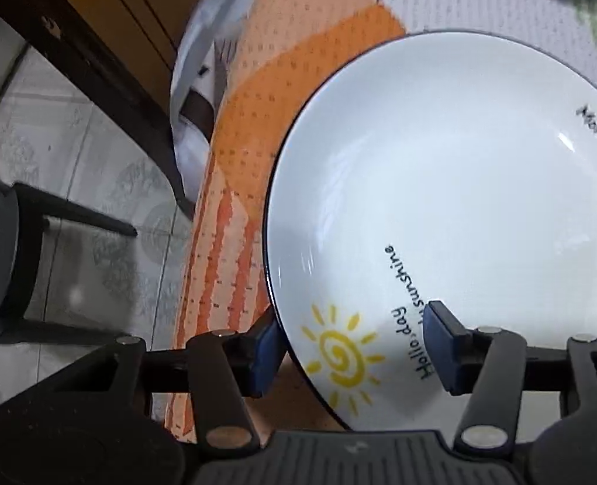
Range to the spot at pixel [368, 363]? 15.5 centimeters.
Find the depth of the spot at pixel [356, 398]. 14.5 centimeters.
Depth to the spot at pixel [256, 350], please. 11.3 centimeters.
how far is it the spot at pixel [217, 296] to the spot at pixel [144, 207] 82.5 centimeters.
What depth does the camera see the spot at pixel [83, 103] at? 98.9 centimeters.
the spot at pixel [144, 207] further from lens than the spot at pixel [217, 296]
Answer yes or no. Yes.
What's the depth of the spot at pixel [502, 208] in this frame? 18.1 centimeters.
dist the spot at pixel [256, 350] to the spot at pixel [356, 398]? 5.2 centimeters.
